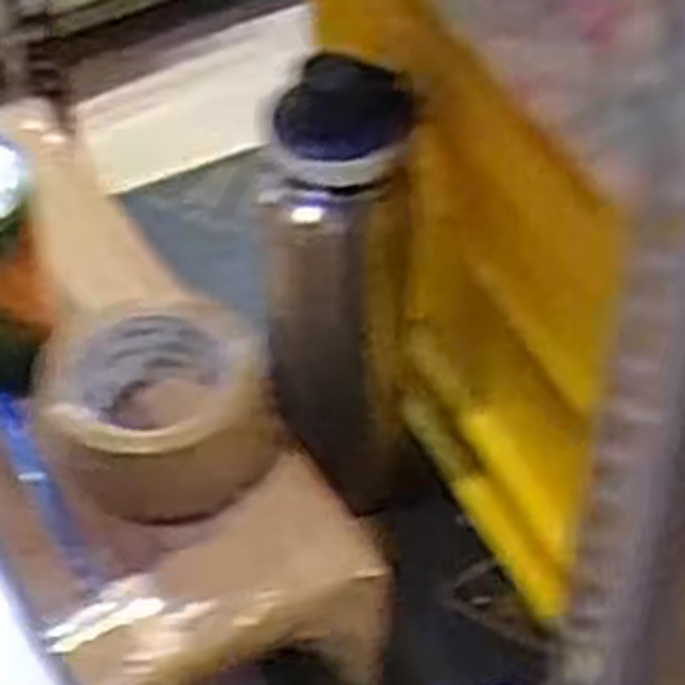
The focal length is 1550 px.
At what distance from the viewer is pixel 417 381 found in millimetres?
855

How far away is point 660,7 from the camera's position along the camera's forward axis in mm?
648

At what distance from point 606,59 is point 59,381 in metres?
0.301

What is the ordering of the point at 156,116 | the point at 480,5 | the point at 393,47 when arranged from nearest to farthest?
the point at 480,5, the point at 393,47, the point at 156,116

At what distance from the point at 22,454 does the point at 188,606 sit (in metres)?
0.133

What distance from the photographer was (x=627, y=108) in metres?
0.635

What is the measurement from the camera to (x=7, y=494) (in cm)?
73.8

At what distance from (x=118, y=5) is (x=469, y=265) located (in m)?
1.923

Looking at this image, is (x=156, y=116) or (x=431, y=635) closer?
(x=431, y=635)

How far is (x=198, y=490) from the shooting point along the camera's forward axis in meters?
0.731

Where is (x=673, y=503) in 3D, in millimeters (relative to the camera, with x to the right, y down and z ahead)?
(95, 47, 448)

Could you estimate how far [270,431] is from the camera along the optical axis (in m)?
0.754

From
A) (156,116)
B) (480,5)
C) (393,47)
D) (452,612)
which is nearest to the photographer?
(480,5)

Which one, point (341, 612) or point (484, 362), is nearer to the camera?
point (341, 612)

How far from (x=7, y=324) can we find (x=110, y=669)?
18.2cm

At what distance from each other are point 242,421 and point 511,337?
15.8 centimetres

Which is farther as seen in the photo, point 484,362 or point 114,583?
point 484,362

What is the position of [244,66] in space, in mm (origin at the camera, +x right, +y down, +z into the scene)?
(-174, -486, 2781)

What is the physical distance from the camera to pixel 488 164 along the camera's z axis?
2.509 ft

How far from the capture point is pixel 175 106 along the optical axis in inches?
106.23

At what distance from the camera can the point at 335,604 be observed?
699mm

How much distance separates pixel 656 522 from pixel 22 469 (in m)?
0.411

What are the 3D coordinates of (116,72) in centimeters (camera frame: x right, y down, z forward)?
(-38.5, -45.7, 266.7)
